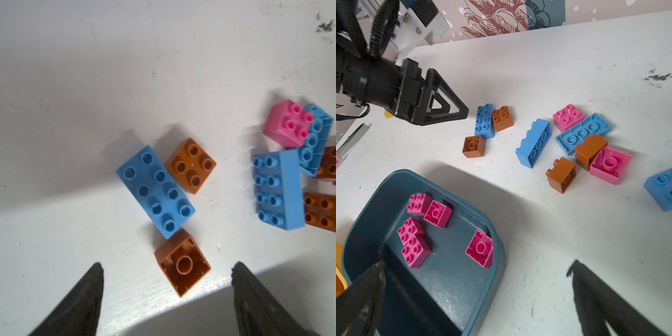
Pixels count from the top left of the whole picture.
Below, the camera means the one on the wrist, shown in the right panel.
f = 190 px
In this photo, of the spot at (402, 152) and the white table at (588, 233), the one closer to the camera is the white table at (588, 233).
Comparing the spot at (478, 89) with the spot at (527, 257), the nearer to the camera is the spot at (527, 257).
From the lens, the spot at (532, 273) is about 23.5cm away.
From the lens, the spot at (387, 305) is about 23.3cm away.
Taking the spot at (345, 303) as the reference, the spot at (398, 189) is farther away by 25.6cm.
